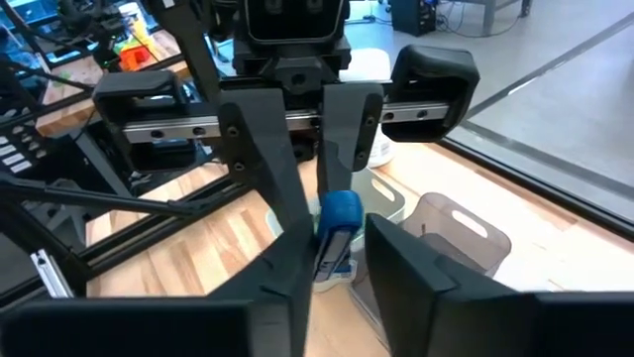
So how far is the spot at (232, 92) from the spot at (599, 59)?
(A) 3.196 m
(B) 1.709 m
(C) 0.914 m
(A)
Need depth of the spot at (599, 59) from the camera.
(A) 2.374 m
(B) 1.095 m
(A)
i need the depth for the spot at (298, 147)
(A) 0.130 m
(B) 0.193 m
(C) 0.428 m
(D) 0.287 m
(B)
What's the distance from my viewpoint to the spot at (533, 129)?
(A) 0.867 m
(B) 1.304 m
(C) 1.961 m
(C)
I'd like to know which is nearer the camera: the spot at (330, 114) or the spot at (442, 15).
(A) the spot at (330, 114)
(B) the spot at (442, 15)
(A)
